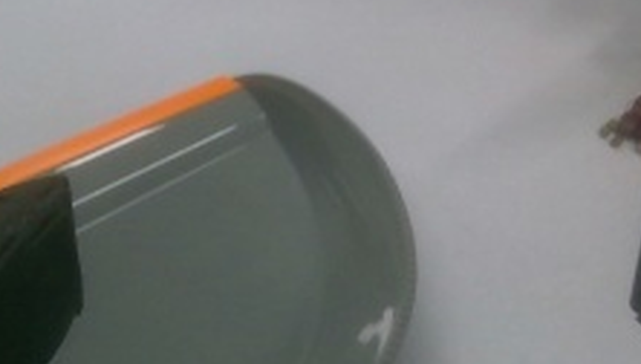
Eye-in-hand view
Looking through the camera, the grey dustpan near (229, 293) is about 0.190 metres away.
In camera coordinates, pixel (10, 140) has a depth of 0.229 metres.
The distance between the lens and pixel (417, 223) is 0.217 metres.
The distance between the lens and pixel (356, 351) is 0.182 metres.
The picture puts pixel (293, 154) at a depth of 0.225 metres.
From the lens, pixel (526, 247) is about 0.215 metres away.
The distance from the camera to pixel (295, 56) is 0.278 metres.
From where the picture was taken, pixel (142, 39) is about 0.279 metres away.
